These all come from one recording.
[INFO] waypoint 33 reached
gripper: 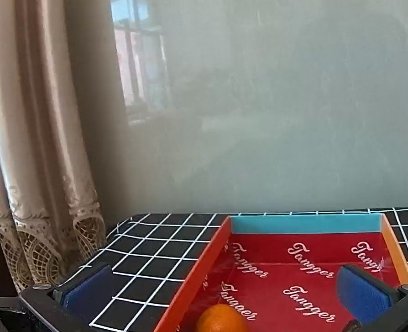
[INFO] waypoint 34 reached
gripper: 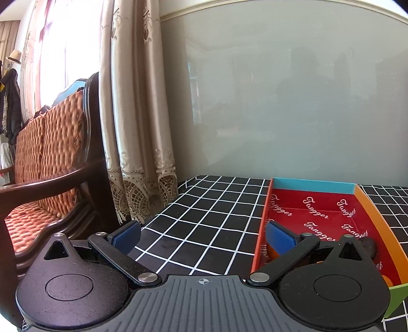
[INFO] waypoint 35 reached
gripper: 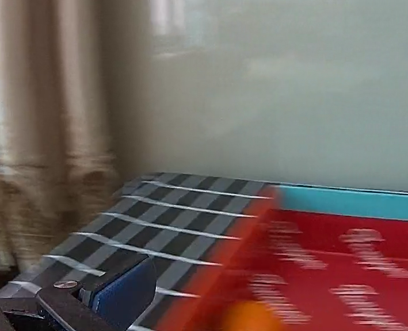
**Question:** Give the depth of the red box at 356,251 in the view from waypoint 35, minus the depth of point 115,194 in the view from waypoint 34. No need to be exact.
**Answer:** -0.19m.

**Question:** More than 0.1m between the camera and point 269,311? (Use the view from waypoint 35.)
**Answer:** Yes.

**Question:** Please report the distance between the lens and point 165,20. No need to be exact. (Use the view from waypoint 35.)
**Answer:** Around 0.57m.

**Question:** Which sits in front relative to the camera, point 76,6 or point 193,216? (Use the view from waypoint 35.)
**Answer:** Point 193,216.

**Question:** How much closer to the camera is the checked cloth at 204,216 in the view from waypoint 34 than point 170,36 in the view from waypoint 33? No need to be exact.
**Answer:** 0.21m.

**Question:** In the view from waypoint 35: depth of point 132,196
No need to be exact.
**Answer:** Around 0.50m.

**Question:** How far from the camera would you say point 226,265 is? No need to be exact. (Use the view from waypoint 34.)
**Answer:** Around 0.22m.

